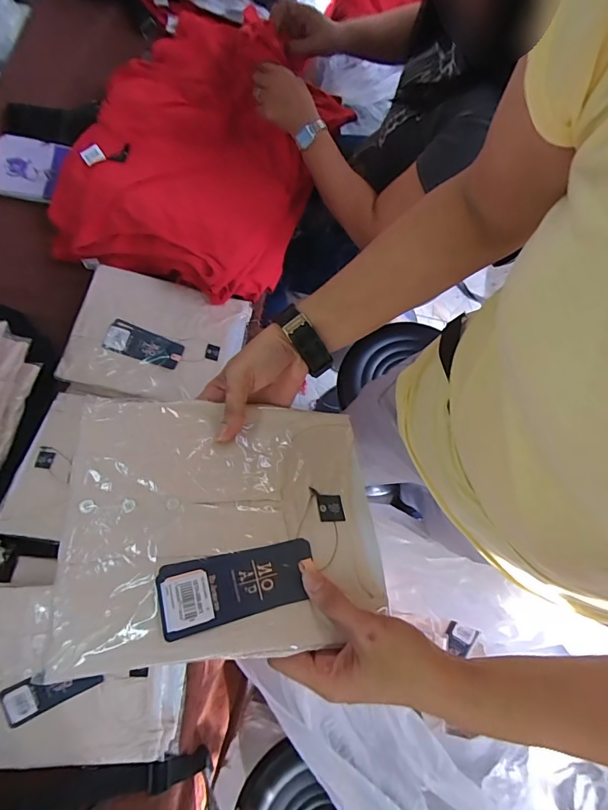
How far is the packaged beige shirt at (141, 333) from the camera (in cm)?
70.7
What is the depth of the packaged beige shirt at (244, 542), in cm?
35.8
